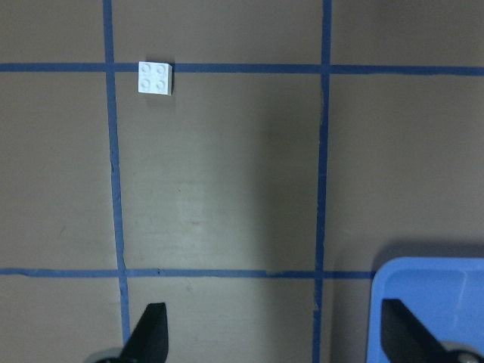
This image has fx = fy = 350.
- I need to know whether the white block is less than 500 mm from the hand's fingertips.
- Yep.
